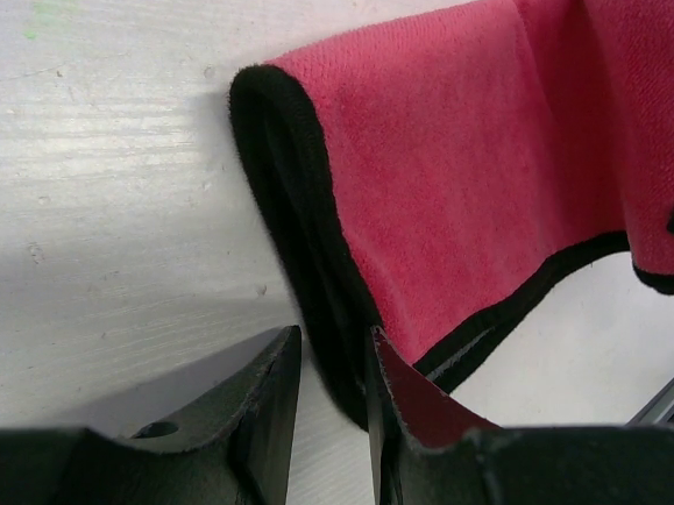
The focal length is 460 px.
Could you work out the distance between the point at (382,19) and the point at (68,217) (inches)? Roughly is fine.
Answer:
5 inches
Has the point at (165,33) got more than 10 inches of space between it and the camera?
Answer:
no
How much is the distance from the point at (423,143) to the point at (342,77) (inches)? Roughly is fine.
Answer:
Somewhere around 2 inches.
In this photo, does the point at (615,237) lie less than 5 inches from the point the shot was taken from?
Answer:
no
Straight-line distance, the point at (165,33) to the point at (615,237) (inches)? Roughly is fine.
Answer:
Close to 9 inches.
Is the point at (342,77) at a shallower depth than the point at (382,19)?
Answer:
yes
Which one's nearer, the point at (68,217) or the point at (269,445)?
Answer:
It looks like the point at (269,445) is nearer.
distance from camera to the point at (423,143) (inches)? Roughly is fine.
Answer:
It's about 7 inches away.
